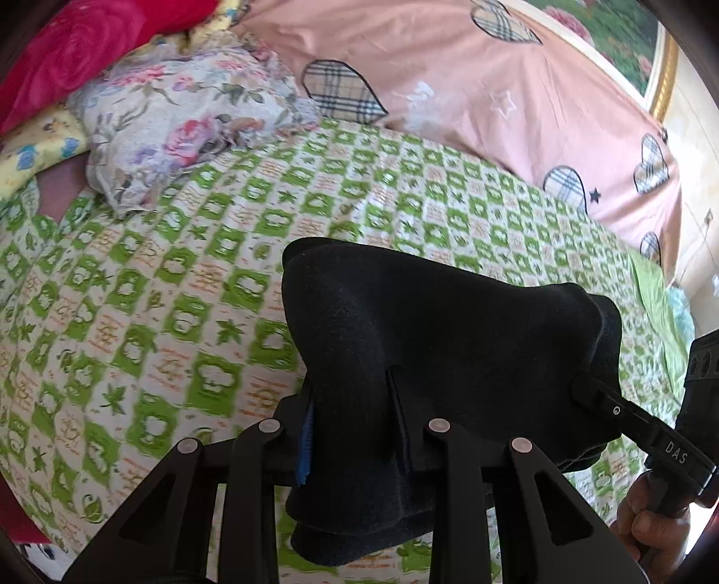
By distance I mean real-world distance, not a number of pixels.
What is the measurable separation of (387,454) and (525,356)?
9.5cm

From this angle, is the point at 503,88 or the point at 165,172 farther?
the point at 503,88

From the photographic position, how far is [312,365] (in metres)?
0.107

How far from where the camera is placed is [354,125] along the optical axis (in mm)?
448

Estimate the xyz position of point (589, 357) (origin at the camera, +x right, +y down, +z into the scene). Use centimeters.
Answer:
(15.8, 3.7, 13.3)

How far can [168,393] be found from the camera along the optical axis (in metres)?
0.162

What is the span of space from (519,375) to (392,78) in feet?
1.674

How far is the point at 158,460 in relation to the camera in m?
0.129

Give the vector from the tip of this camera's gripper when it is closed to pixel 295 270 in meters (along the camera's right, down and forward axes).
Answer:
(-0.030, -0.051, 0.011)

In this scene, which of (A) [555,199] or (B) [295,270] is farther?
(A) [555,199]

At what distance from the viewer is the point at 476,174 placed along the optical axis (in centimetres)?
44.1

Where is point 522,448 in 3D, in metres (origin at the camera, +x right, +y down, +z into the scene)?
(0.051, 0.044, 0.063)

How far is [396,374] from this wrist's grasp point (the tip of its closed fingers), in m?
0.029

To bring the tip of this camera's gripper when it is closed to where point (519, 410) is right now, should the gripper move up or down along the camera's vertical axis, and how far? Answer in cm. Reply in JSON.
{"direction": "down", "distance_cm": 2.3}

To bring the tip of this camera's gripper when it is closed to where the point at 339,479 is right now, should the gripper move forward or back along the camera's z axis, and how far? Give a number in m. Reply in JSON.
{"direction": "back", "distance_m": 0.050}

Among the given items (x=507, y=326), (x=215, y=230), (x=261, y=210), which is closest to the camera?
(x=507, y=326)

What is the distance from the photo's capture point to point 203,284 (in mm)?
228

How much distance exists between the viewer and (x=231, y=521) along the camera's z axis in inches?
1.63

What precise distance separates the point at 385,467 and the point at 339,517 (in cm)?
2.5

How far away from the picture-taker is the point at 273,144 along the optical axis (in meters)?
0.380

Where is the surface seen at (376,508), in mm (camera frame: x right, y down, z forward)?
(8, 71, 76)

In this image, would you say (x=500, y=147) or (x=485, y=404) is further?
(x=500, y=147)

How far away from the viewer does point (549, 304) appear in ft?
0.460

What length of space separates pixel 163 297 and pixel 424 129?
0.507 meters

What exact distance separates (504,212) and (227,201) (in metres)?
0.437

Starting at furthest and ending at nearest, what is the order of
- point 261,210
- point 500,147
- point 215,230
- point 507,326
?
point 500,147 > point 261,210 > point 215,230 > point 507,326

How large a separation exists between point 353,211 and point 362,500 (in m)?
0.307
